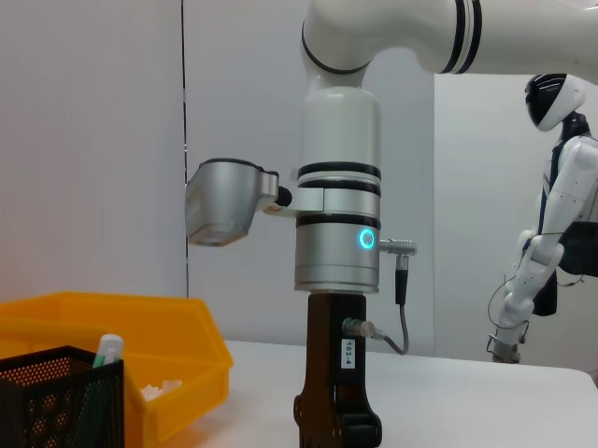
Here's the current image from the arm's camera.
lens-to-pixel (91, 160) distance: 722 mm
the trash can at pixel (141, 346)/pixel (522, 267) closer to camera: The trash can at pixel (141, 346)
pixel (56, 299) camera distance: 625 mm
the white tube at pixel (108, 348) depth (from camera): 386 mm
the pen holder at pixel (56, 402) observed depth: 353 mm
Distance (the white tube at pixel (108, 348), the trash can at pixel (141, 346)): 212 mm
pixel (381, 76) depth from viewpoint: 848 mm
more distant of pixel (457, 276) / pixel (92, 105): Pixel (457, 276)
